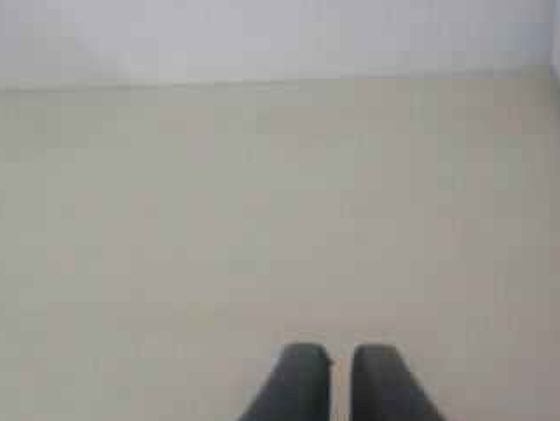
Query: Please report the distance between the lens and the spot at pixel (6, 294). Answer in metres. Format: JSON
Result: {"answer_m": 0.477}
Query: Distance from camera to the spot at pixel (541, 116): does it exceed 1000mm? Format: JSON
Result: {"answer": false}
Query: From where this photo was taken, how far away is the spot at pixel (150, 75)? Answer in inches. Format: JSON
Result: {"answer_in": 26.4}
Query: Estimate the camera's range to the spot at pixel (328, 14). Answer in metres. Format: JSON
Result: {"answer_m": 0.627}
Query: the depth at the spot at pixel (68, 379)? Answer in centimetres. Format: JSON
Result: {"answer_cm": 41.4}
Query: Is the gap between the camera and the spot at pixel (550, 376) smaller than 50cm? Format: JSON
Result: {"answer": true}
